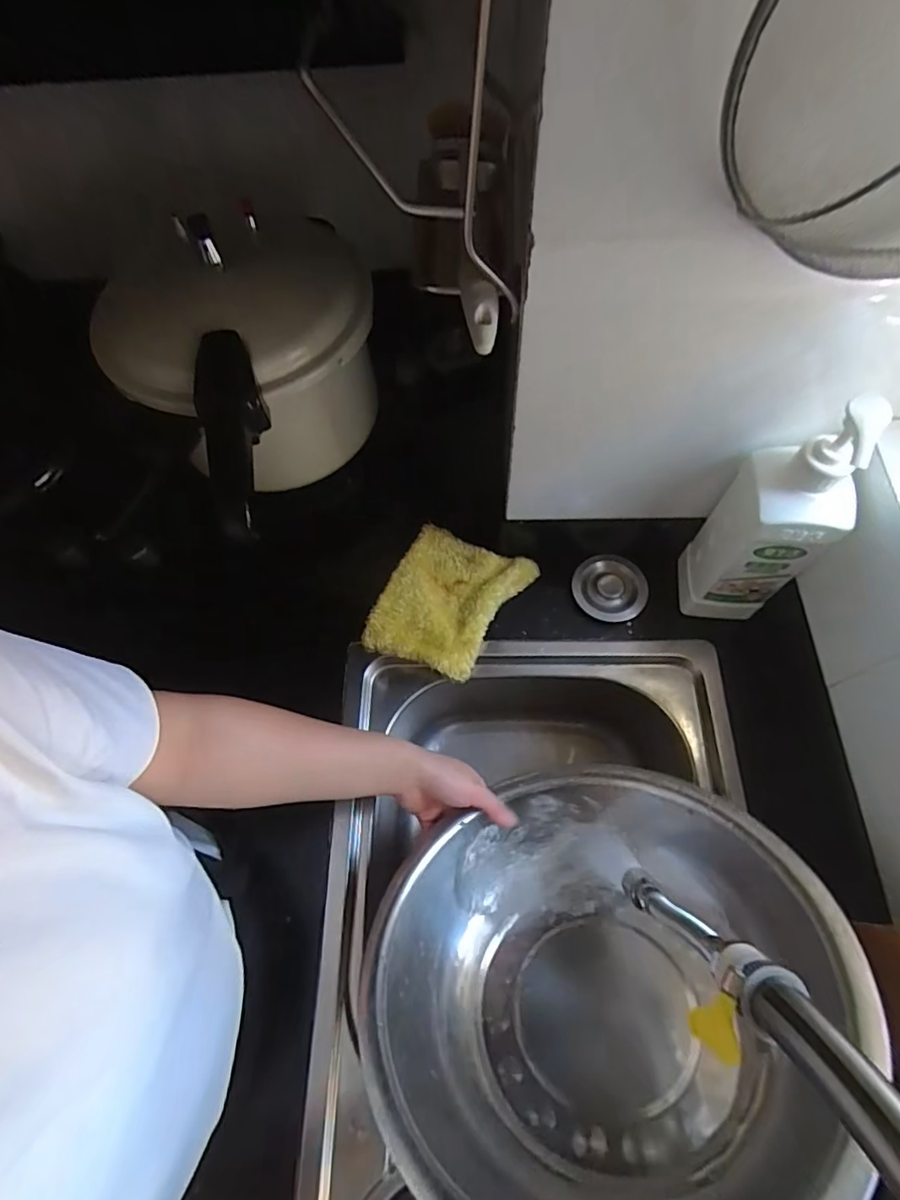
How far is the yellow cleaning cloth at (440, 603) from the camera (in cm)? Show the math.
Edge pixels: (362, 644), (538, 568)
Real size ≈ 21.8 cm
Size in the image = sqrt((538 - 362)^2 + (644 - 568)^2) = 192 px
Focal length ≈ 540 px
Depth = focal length * real size / size in the image = 540 * 21.8 / 192 = 61.3 cm
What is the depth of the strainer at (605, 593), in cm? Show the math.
Edge pixels: (571, 589), (649, 589)
Real size ≈ 9.0 cm
Size in the image = 649 - 571 = 78 px
Depth = focal length * real size / size in the image = 540 * 9.0 / 78 = 62.3 cm
